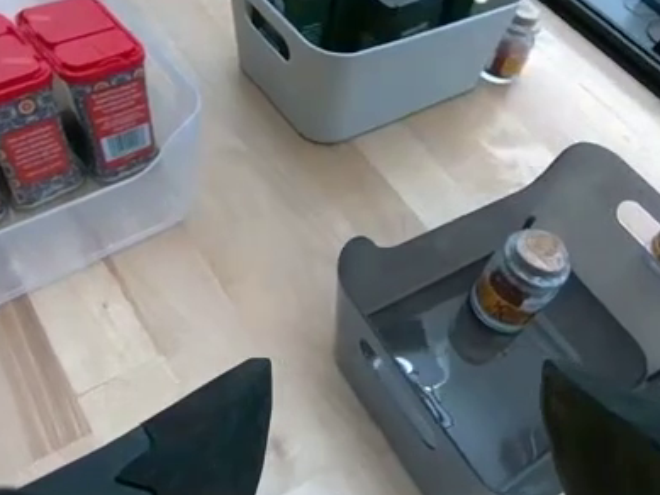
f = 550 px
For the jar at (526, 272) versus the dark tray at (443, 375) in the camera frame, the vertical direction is up.
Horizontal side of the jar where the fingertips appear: left
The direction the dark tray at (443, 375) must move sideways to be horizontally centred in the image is left.
